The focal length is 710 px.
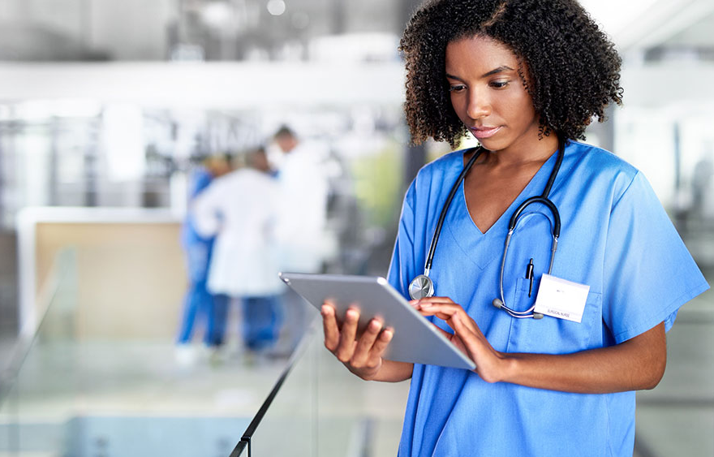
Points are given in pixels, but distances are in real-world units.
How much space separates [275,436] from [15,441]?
8.10ft

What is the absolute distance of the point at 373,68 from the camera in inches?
195

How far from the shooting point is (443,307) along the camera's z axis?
2.81 ft

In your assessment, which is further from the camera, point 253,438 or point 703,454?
point 703,454

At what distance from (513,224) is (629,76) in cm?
248

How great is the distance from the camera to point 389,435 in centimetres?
372

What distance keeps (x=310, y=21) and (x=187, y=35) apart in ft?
3.05

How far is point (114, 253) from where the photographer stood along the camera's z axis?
5.07 meters

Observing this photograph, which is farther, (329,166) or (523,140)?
(329,166)

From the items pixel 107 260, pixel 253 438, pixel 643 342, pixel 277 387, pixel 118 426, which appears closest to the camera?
pixel 643 342

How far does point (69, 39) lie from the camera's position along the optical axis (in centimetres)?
541

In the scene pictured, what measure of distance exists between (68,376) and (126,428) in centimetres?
44

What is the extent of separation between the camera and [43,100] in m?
5.14

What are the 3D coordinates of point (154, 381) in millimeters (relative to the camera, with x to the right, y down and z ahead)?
(-1305, 984, 4604)

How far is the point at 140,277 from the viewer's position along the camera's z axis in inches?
201

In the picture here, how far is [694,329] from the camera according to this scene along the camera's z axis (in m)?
2.66

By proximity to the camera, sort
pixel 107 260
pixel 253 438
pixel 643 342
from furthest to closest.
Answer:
pixel 107 260 > pixel 253 438 > pixel 643 342

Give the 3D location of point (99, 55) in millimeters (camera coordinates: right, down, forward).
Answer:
(-1950, -1309, 5385)

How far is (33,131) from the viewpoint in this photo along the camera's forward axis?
549 centimetres

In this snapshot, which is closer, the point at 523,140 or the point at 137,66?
the point at 523,140

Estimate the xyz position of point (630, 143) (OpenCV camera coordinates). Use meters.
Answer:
(1.32, -0.41, 3.39)

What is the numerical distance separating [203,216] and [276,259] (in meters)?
0.59

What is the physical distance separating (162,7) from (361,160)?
1.94 meters
